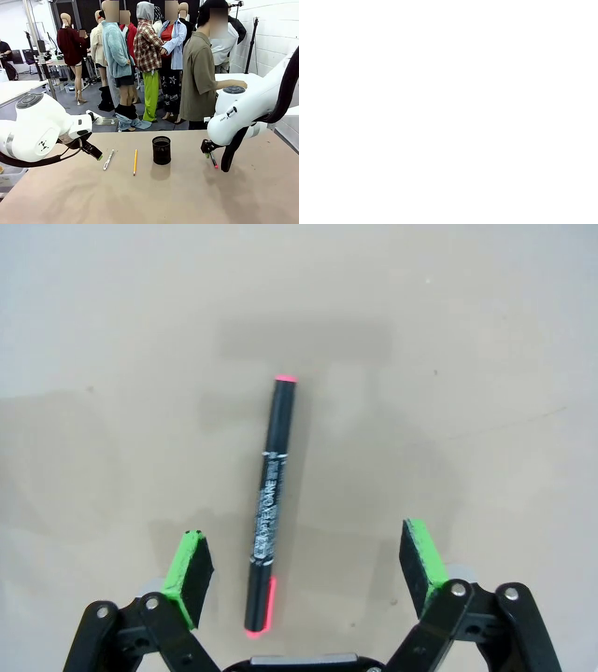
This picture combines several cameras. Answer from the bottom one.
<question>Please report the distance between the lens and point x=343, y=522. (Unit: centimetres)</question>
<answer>I'd estimate 16.0 centimetres.</answer>
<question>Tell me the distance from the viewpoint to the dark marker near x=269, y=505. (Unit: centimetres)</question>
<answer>That's 14.6 centimetres.</answer>
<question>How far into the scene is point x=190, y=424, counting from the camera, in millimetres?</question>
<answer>Depth: 148 millimetres.</answer>
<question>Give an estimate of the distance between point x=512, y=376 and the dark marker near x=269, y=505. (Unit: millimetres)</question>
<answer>Best guess: 139 millimetres.</answer>
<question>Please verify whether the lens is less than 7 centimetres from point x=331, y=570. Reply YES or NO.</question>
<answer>NO</answer>
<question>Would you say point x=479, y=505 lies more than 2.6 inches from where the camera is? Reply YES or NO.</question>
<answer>YES</answer>
